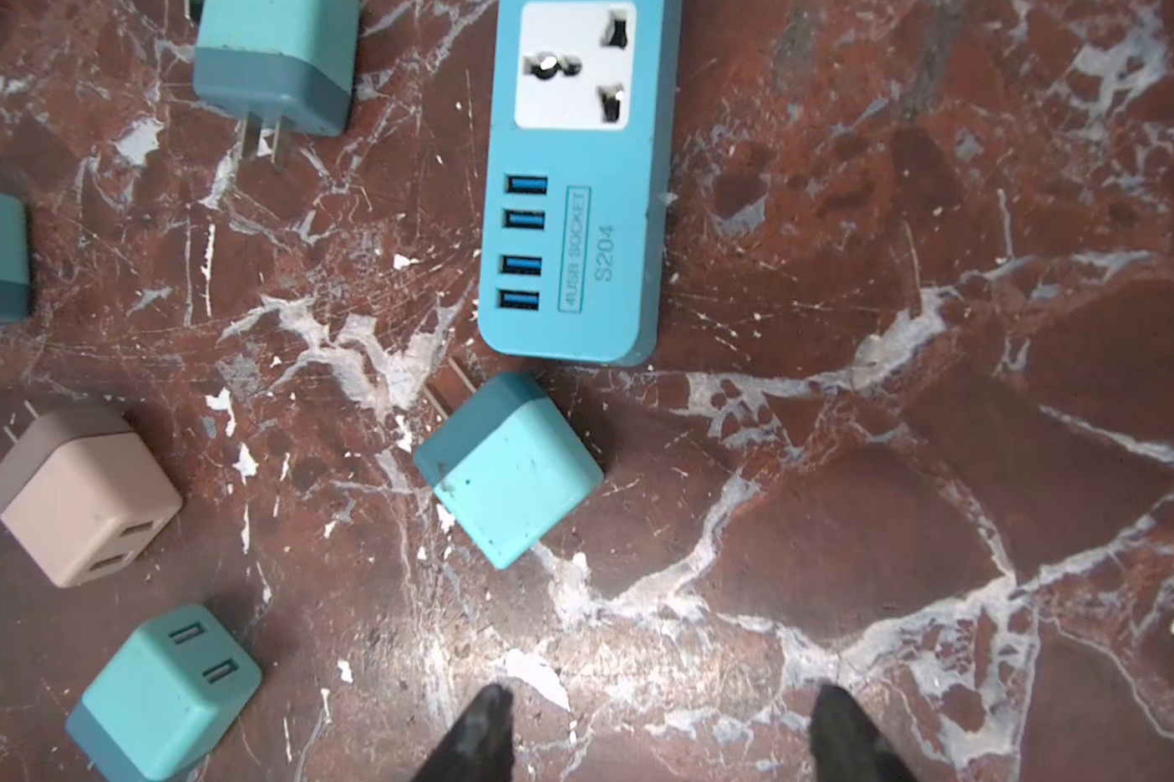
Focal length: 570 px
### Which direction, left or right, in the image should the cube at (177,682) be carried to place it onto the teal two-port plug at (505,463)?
right

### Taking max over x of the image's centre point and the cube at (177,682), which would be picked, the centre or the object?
the centre

